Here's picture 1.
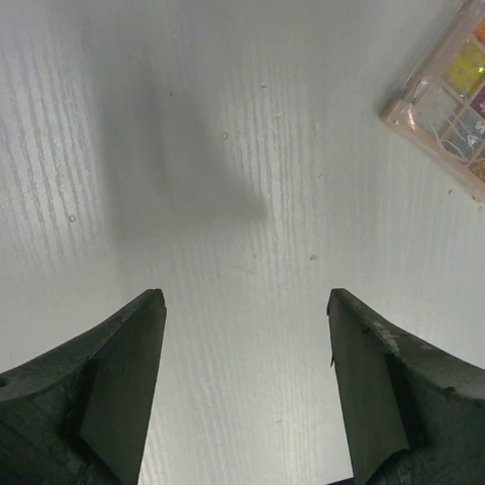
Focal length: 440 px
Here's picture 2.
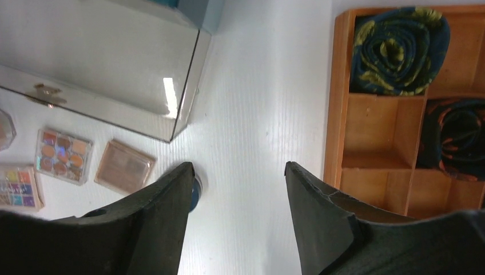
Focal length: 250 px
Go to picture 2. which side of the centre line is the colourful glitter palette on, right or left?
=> left
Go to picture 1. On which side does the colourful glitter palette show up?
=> right
